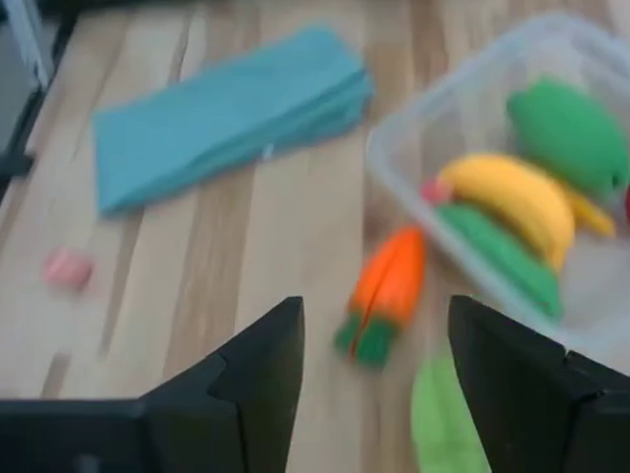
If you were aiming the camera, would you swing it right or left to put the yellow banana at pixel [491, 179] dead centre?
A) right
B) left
A
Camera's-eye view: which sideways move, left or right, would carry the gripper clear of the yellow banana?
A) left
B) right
A
